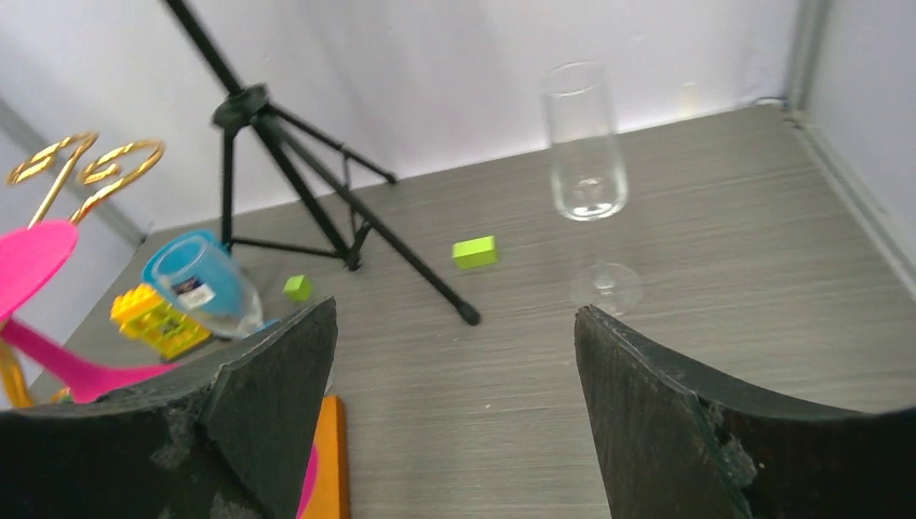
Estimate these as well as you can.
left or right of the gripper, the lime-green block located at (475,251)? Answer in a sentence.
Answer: The lateral correction needed for the lime-green block located at (475,251) is to the right.
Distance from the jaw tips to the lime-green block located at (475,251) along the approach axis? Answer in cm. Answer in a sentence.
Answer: The approach depth from the fingertips to the lime-green block located at (475,251) is about 28.6 centimeters.
